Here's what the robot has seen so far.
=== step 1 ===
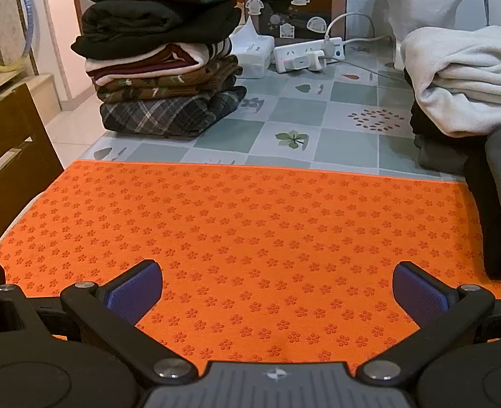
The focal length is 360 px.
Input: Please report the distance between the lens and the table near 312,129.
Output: 57.5 centimeters
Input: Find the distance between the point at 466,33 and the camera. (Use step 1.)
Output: 40.2 centimeters
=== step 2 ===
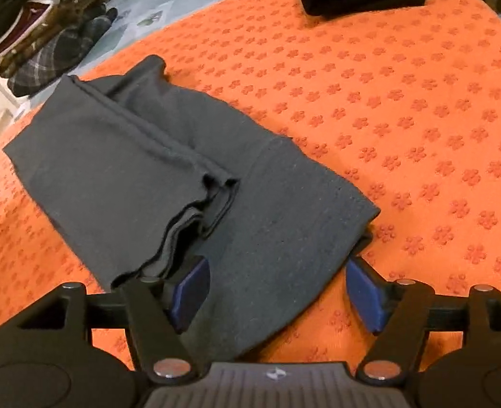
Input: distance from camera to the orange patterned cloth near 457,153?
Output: 18.9 centimeters
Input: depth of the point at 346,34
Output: 29.2 centimeters
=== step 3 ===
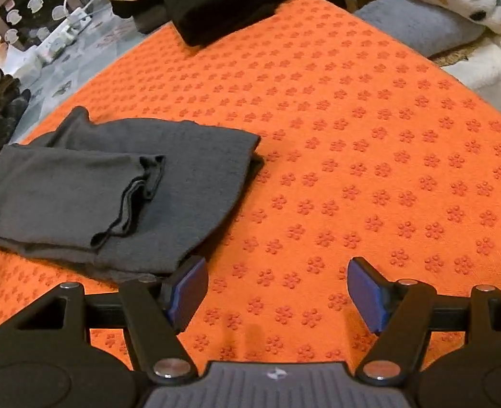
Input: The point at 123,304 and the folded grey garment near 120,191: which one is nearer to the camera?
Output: the point at 123,304
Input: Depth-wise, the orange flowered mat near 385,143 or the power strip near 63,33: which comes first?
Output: the orange flowered mat
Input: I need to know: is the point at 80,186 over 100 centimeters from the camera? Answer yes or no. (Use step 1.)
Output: no
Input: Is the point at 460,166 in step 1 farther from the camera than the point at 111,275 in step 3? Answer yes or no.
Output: yes
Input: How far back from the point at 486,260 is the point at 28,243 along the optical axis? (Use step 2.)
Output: 17.6 centimeters
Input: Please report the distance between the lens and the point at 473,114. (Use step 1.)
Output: 38.1 centimeters
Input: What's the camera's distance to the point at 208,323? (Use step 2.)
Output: 18.0 centimeters
